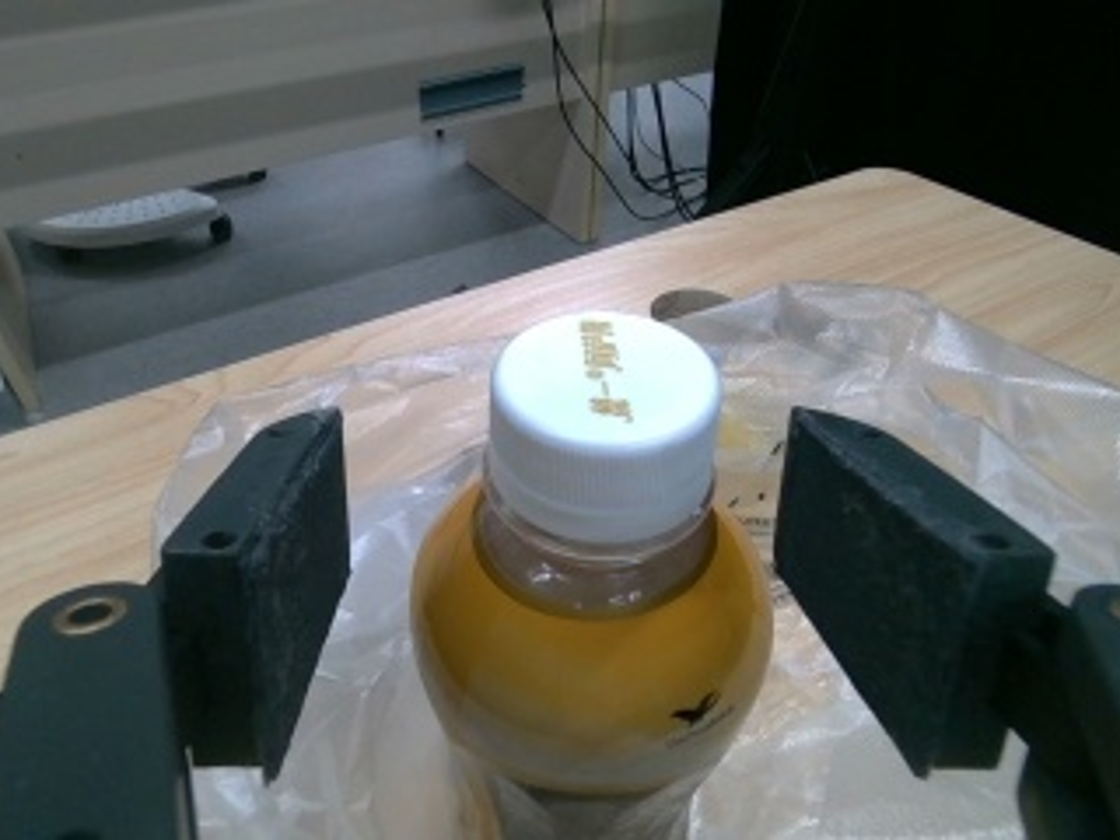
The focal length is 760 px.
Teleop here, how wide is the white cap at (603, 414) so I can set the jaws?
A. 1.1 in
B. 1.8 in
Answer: A. 1.1 in
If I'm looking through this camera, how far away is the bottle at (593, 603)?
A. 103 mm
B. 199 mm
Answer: A. 103 mm
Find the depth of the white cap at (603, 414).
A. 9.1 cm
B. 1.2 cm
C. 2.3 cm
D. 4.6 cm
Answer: A. 9.1 cm
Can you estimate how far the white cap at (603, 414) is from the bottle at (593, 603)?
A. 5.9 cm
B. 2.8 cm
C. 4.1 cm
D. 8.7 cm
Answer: B. 2.8 cm
